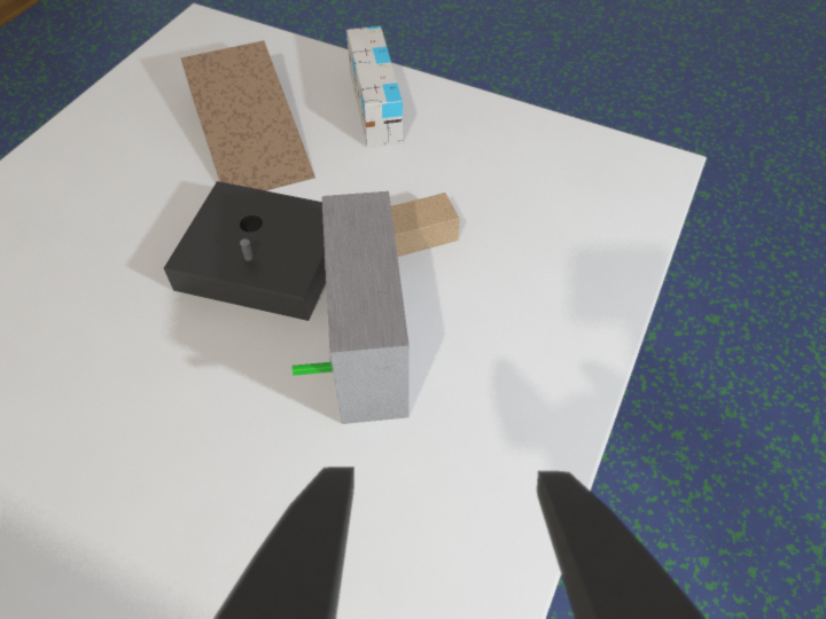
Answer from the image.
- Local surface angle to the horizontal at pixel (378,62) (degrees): 0
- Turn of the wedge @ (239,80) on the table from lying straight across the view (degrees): 69
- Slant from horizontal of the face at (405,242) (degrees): 90
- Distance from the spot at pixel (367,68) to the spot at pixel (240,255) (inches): 8
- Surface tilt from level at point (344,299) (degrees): 0
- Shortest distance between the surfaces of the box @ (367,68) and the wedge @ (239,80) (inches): 2
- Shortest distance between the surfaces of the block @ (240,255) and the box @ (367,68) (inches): 4
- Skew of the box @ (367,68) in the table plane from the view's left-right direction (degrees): 79
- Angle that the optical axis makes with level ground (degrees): 54
